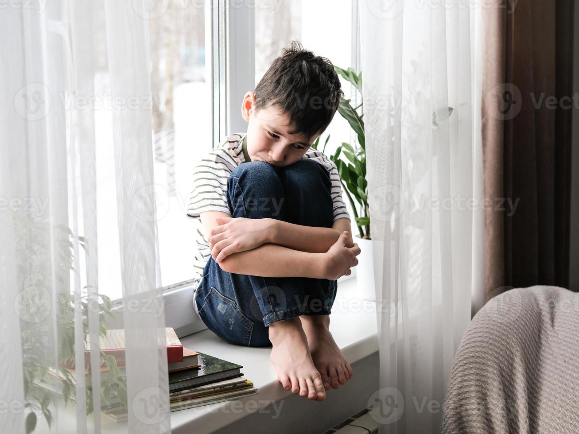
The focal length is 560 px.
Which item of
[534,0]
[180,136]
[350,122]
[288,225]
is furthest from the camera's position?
[534,0]

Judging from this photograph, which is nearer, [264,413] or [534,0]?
[264,413]

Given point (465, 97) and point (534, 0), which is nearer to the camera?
point (465, 97)

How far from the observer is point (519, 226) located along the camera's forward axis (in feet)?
6.05

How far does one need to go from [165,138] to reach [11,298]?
19.9 inches

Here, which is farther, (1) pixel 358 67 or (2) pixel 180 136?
(1) pixel 358 67

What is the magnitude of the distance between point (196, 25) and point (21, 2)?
0.57 meters

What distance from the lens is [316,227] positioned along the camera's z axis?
1114mm

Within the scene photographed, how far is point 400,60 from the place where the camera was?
1210mm

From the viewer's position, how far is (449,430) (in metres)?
1.11

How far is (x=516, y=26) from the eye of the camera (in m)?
1.74

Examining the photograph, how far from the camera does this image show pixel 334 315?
1.50m

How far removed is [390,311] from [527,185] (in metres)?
0.83

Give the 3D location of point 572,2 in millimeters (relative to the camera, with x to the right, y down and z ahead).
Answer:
(1008, -764, 1986)

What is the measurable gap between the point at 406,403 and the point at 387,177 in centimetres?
53

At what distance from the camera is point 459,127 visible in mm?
1426

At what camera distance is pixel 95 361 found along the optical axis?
2.49 feet

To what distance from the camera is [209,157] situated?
46.4 inches

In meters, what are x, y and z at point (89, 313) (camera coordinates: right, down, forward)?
(-0.27, 0.13, 0.76)

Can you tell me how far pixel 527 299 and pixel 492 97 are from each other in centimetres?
65

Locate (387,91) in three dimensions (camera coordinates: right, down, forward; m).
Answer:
(0.21, -0.27, 1.22)

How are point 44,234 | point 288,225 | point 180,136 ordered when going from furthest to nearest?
point 180,136
point 288,225
point 44,234

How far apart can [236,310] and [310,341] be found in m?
0.17
